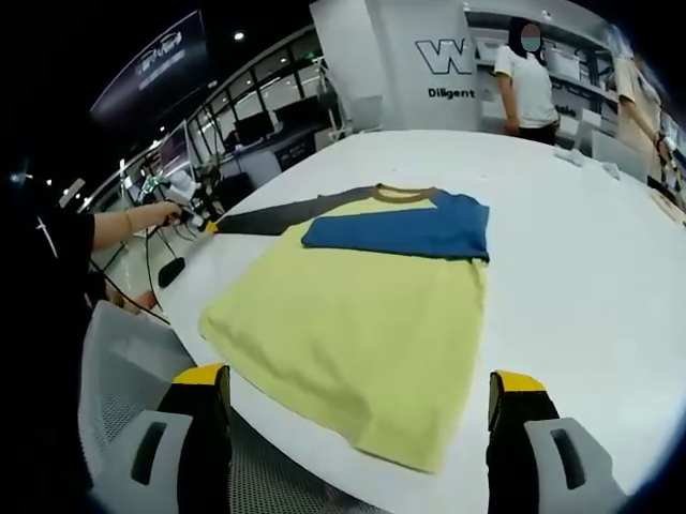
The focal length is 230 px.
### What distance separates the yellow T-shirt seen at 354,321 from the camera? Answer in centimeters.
23.9 centimeters

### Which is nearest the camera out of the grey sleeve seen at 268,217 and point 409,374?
point 409,374

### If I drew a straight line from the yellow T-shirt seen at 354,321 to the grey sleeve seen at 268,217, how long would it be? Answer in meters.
0.377 meters

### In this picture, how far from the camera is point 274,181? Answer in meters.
0.730 meters

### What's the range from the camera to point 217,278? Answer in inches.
14.6 inches

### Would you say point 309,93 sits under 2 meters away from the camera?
no

